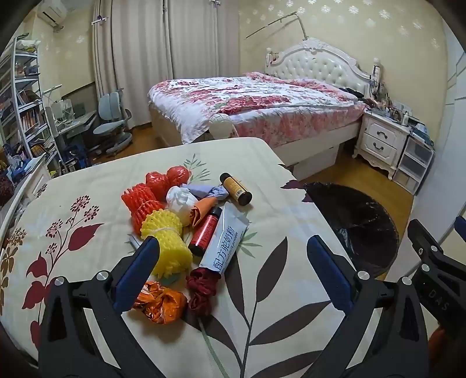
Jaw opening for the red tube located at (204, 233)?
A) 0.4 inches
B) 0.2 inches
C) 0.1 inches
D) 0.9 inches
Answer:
D)
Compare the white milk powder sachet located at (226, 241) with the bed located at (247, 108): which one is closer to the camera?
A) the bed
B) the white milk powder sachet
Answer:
B)
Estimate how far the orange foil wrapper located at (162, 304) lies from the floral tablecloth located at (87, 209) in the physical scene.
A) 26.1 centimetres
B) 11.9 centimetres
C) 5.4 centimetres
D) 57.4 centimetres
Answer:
A)
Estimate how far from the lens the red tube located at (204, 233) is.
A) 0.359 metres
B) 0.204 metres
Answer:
B)
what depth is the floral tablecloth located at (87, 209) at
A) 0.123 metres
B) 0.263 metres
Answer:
B)
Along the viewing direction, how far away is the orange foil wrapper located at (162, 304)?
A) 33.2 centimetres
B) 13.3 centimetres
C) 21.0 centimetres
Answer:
B)
